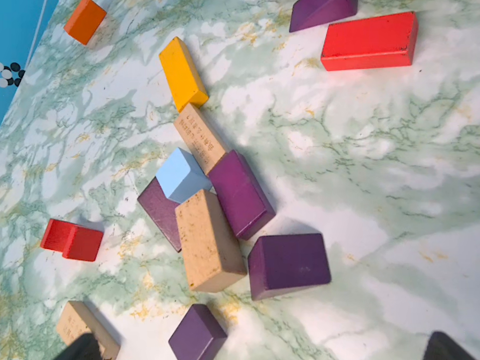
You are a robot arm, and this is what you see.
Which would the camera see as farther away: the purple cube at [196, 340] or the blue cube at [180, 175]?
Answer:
The blue cube
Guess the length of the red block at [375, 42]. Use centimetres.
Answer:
5.9 cm
